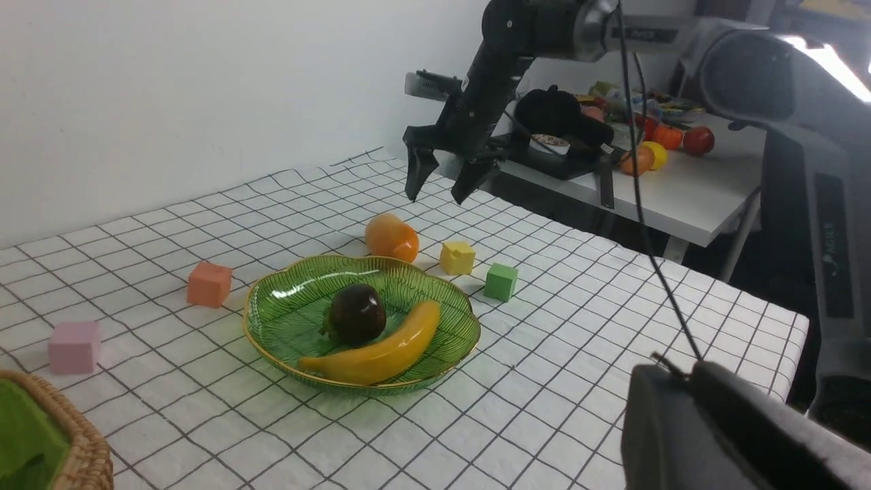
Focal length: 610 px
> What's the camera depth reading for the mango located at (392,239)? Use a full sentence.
The mango located at (392,239) sits 81.8 cm from the camera.
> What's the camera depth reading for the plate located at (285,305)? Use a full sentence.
The plate located at (285,305) sits 70.8 cm from the camera.
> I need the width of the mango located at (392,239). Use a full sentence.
The physical width of the mango located at (392,239) comes out to 7.6 cm.
